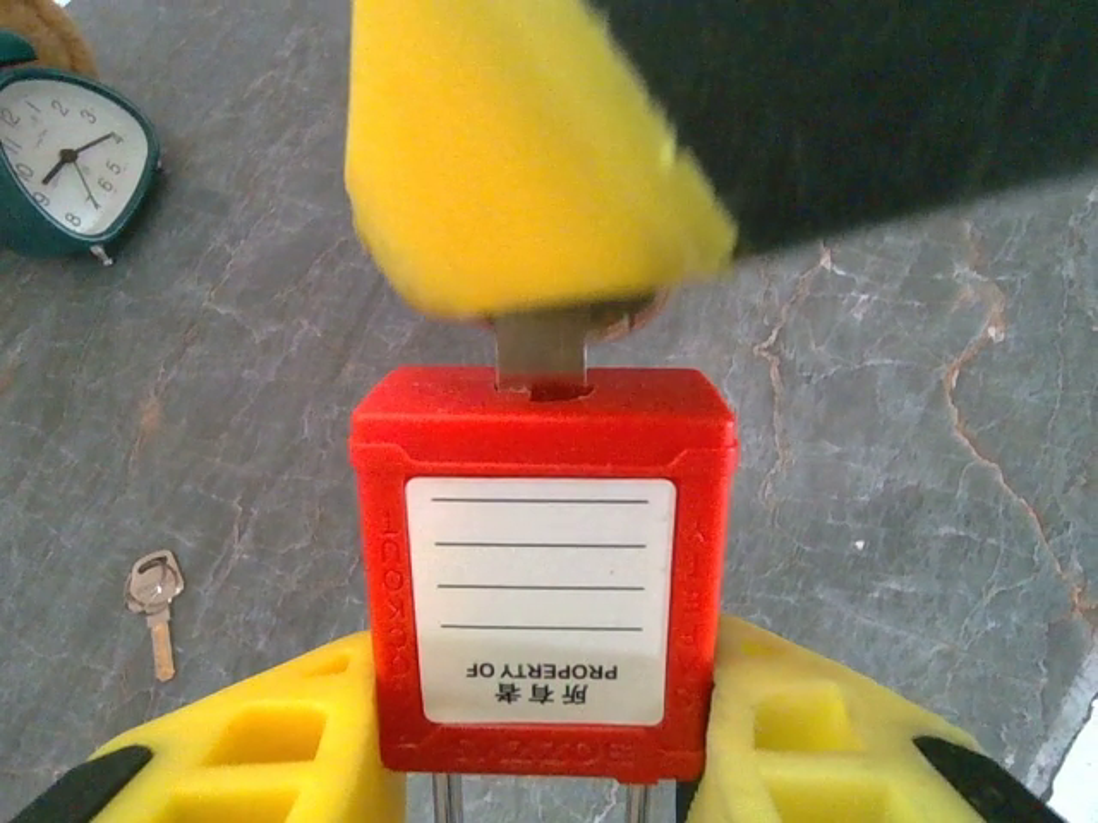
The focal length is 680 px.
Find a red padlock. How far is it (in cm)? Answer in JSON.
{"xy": [542, 575], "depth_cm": 7.1}
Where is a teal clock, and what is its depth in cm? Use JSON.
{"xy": [67, 172], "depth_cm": 33.5}
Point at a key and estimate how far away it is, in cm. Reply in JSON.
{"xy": [542, 352], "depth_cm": 7.3}
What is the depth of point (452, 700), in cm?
7.6
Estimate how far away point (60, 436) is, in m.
0.32
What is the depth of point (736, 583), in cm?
23.1
